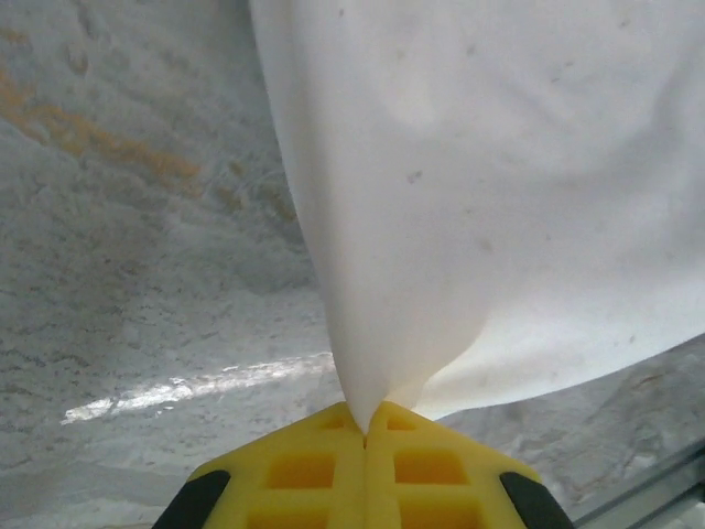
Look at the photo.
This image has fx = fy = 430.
Pick the farther one: point (55, 420) or point (416, 252).
=> point (416, 252)
What is the direct line distance between point (246, 310) and point (416, 252) (centimeters)?
=> 6.7
I'd like the distance from the camera to point (159, 30). I need it in centimeters.
=> 11.7
Of point (408, 481) and point (246, 310), which one is farther from the camera?
=> point (246, 310)
depth of point (121, 287)
I need it in centimeters.
=> 12.1
Depth to point (567, 162), please. I need it in centimeters.
=> 19.0
